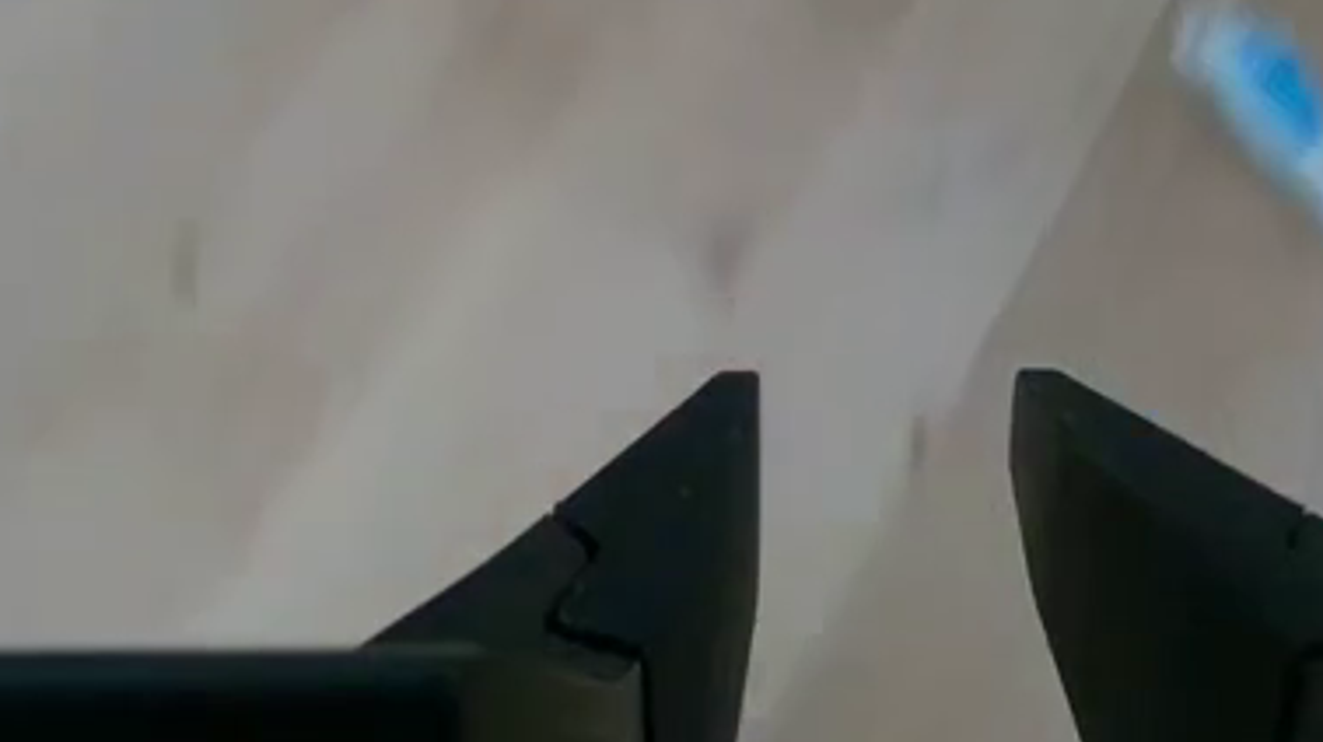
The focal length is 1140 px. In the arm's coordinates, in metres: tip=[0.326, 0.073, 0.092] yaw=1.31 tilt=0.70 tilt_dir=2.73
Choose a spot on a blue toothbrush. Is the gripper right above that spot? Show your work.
Blue toothbrush: at (1244, 64)
Where the gripper would land: (769, 502)
Offset right in the picture ~ 0.090 m
Offset up in the picture ~ 0.081 m
Picture right, in the arm's axes = (cos(yaw), sin(yaw)) = (cos(1.31), sin(1.31)) = (0.258, 0.966)
Picture up, in the arm's axes = (-sin(yaw), cos(yaw)) = (-0.966, 0.258)
Move = offset right * picture right + offset up * picture up = 0.090 * (0.258, 0.966) + 0.081 * (-0.966, 0.258) = (-0.055, 0.108) m
Target = tip + move = (0.326, 0.073) + (-0.055, 0.108) = (0.271, 0.181) m
Distance to move = sqrt((-0.055)**2 + 0.108**2) = 0.121 m
Lined up (within 0.02 m)? 0.121 >= 0.02, so no
